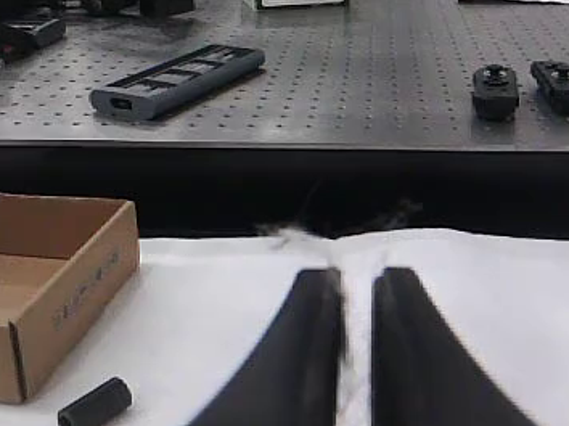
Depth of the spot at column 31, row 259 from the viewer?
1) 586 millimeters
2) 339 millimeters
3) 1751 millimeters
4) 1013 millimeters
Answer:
1
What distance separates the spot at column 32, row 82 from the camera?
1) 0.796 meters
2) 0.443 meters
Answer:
1
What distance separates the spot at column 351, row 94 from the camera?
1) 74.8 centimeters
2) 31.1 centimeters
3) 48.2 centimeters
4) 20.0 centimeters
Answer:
1
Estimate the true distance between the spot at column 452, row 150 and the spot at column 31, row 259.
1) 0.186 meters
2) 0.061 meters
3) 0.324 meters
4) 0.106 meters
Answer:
3
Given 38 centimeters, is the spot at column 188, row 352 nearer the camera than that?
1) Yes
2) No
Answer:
2
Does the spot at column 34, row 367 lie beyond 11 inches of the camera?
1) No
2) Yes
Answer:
2
